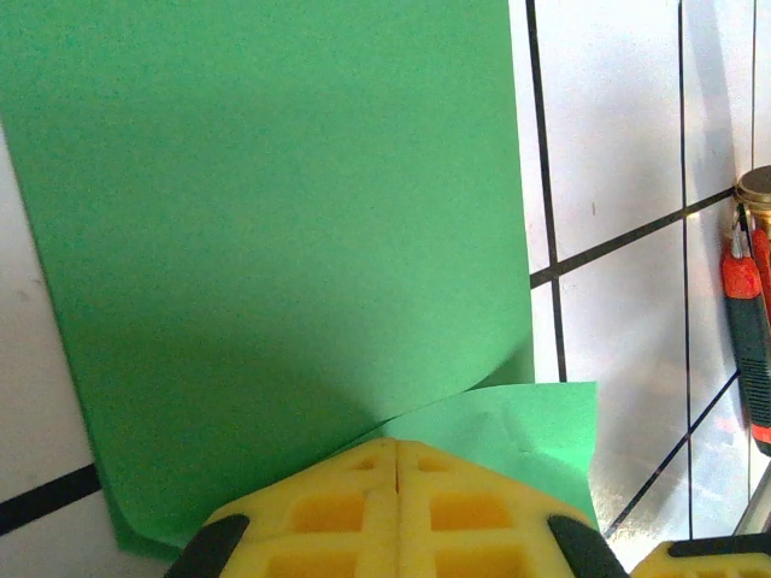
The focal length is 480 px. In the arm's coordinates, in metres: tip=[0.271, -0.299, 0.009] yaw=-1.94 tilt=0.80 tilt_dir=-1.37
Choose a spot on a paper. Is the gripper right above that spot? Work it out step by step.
Paper: at (277, 240)
Where the gripper would land: (382, 461)
Offset right in the picture ≈ -0.023 m
Offset up in the picture ≈ 0.044 m
Picture right, in the arm's axes = (cos(yaw), sin(yaw)) = (cos(-1.94), sin(-1.94)) = (-0.361, -0.933)
Picture up, in the arm's axes = (-sin(yaw), cos(yaw)) = (0.933, -0.361)
Move = offset right * picture right + offset up * picture up = -0.023 * (-0.361, -0.933) + 0.044 * (0.933, -0.361) = (0.049, 0.006) m
Target = tip + move = (0.271, -0.299) + (0.049, 0.006) = (0.320, -0.293) m
Distance to move = sqrt(0.049^2 + 0.006^2) = 0.049 m
Lined up (within 0.02 m)? 0.049 >= 0.02, so no
